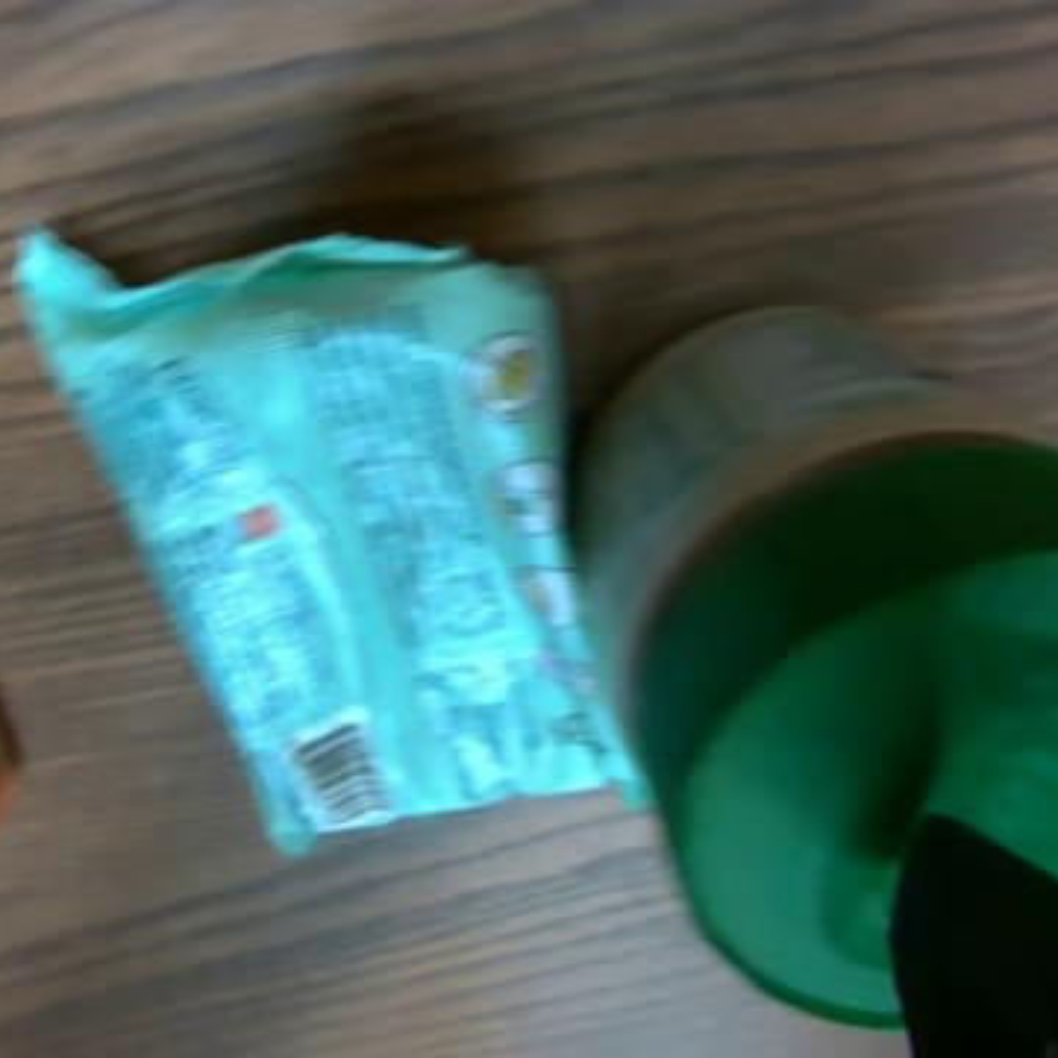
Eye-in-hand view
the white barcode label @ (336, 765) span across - 1.4 cm
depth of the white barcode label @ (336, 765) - 17.7 cm
